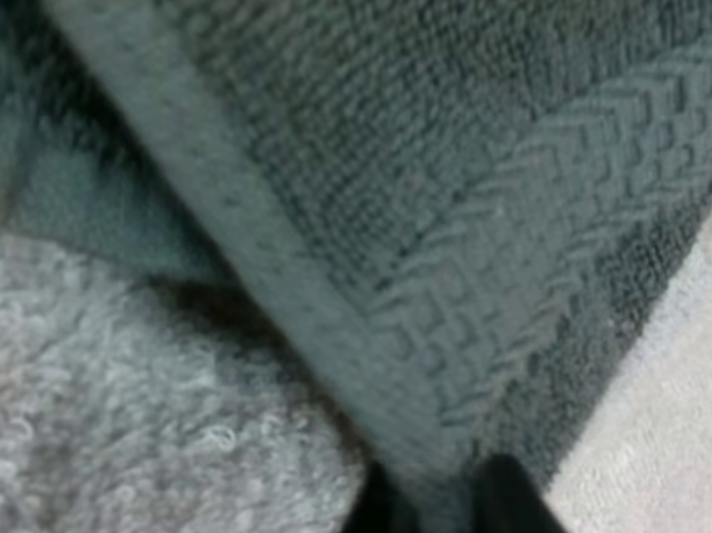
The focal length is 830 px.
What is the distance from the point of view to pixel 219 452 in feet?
0.360

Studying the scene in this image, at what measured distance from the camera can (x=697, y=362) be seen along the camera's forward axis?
22.0cm

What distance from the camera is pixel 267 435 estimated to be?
115 millimetres

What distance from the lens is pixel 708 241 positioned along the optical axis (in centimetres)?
21.2

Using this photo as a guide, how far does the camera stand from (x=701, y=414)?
228 mm

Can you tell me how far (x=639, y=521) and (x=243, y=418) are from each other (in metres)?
0.138

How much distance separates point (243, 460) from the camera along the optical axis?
112mm

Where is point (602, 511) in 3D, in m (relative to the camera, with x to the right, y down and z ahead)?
(0.058, 0.058, 0.191)

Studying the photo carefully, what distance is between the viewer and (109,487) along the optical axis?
0.099 metres

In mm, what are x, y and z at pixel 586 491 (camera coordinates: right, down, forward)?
(52, 51, 184)

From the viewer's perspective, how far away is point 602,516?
0.192m

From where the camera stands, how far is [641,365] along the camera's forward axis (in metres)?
0.196

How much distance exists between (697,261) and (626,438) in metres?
0.050

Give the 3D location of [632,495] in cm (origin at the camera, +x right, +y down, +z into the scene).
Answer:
(6.8, 5.7, 20.2)
